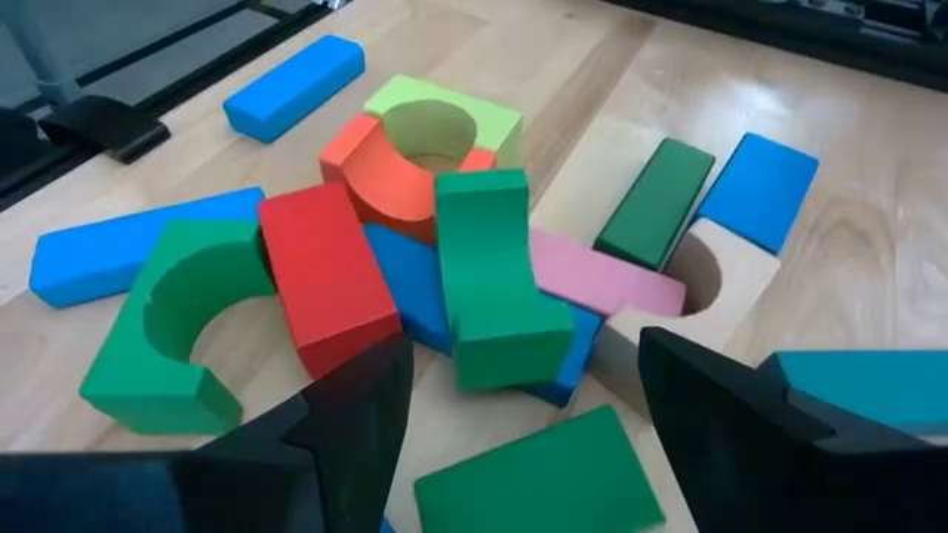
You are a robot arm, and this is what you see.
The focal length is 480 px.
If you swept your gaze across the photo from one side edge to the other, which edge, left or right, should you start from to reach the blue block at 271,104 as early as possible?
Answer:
Left.
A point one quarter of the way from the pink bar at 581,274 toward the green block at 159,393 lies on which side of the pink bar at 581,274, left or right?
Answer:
Left.
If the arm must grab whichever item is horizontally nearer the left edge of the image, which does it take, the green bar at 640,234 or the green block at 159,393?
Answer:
The green block.
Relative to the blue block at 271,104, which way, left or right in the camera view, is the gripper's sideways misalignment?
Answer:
Right.
